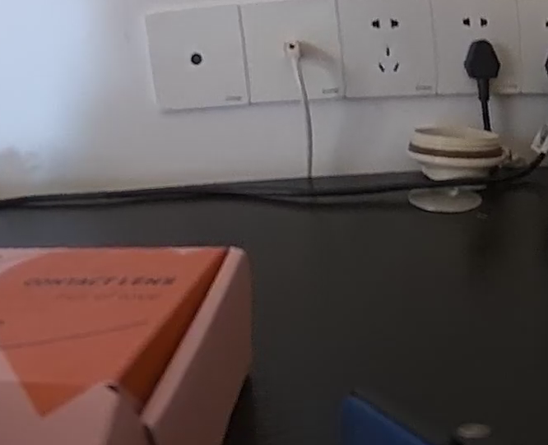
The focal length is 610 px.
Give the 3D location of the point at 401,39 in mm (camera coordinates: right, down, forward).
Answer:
(118, -161, 521)

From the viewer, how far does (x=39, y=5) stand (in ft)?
1.699

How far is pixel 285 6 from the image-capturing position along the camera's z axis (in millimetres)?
515

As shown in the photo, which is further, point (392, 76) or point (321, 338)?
point (392, 76)

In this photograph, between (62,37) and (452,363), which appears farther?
(62,37)

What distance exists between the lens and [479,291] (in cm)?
32.8

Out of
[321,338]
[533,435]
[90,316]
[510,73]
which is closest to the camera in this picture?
[90,316]

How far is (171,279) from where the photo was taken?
0.185m

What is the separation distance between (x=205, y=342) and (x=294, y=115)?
0.404 metres

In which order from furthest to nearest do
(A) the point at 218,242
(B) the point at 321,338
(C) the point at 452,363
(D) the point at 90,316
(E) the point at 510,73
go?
(E) the point at 510,73 > (A) the point at 218,242 > (B) the point at 321,338 > (C) the point at 452,363 > (D) the point at 90,316

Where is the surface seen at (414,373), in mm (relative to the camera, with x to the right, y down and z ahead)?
(64, 65, 259)

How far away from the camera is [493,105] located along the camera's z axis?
1.764ft

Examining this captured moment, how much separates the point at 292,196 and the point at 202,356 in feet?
1.114

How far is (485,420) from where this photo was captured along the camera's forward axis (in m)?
0.224

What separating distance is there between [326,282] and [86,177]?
1.028ft

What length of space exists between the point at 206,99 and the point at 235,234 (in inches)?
6.49

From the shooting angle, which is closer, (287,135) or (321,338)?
(321,338)

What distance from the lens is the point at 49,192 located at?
22.58 inches

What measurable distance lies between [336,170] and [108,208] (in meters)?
0.209

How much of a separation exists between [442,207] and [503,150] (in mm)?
110

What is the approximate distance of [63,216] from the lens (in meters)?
0.499

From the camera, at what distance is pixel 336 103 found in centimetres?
54.2

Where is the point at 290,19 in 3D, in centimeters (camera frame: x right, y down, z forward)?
(1.9, -17.8, 51.8)
